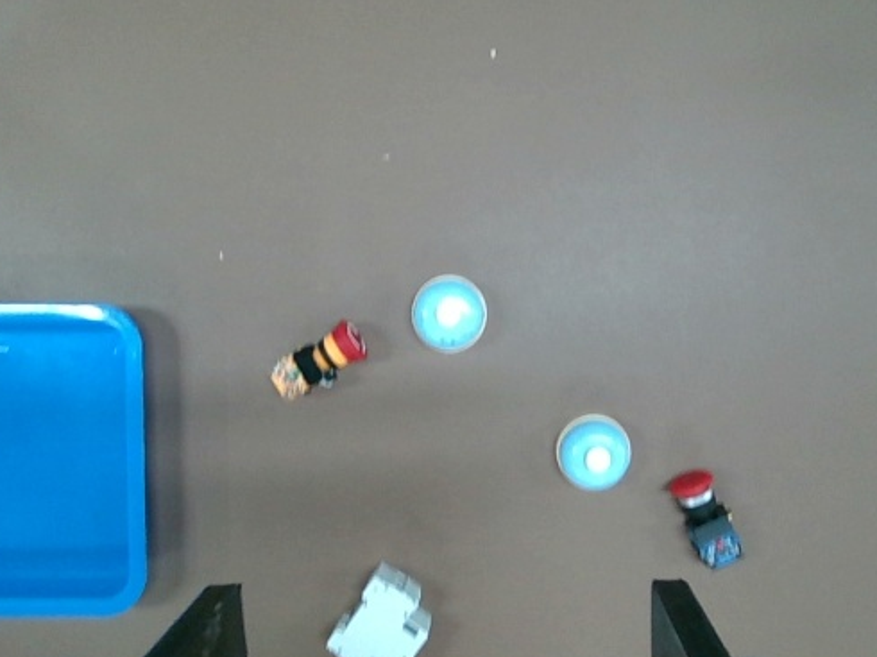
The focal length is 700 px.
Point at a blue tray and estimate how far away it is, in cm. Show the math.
Location: (29, 389)
Opposite edges: (31, 305), (31, 614)
Size in pixels = 614 - 305 = 309 px
Physical size ≈ 26.3 cm
Depth = focal length * physical size / size in pixels = 700 * 26.3 / 309 = 59.6 cm
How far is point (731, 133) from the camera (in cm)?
59.4
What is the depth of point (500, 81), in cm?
59.3
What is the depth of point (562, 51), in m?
0.592
